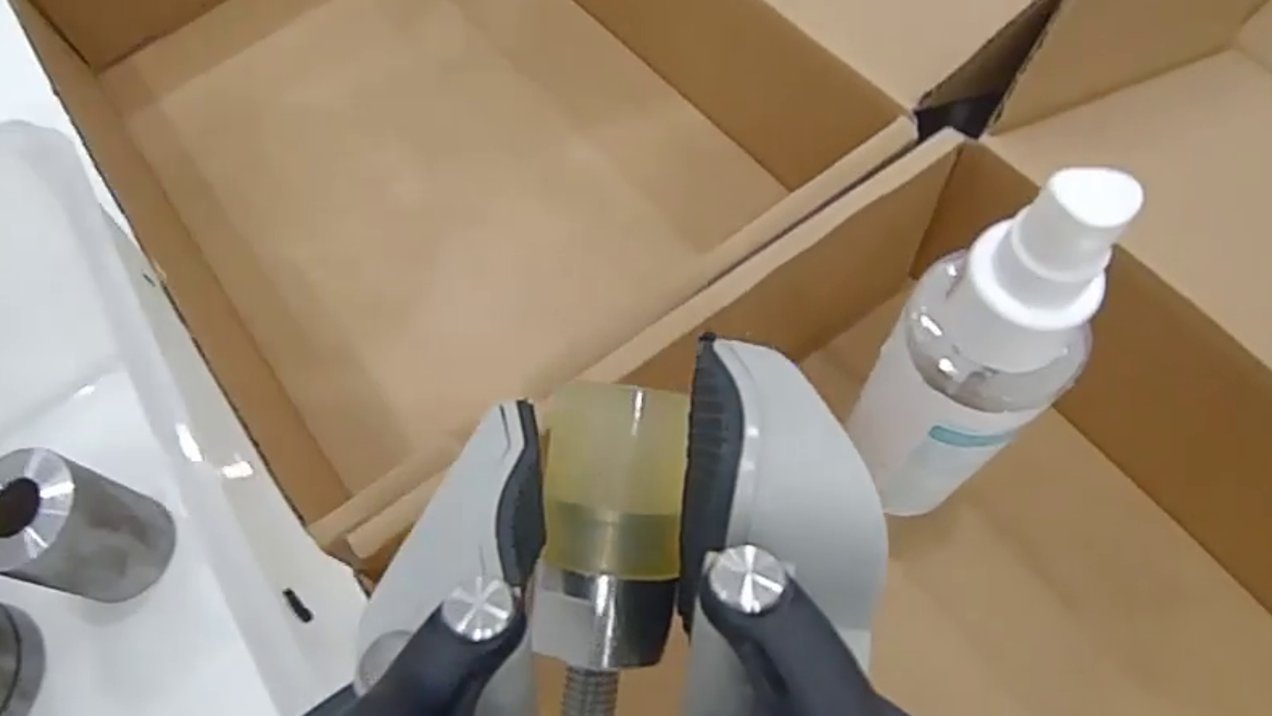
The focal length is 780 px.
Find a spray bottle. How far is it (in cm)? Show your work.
Position in the image: (989, 363)
Edge pixels: (933, 263), (1058, 397)
Size in pixels = sqrt((1058 - 933)^2 + (397 - 263)^2) = 183 px
Physical size ≈ 4.0 cm
Depth = focal length * physical size / size in pixels = 780 * 4.0 / 183 = 17.0 cm
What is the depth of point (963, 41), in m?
0.271
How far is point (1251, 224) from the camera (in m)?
0.228
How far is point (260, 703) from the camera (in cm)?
24.3
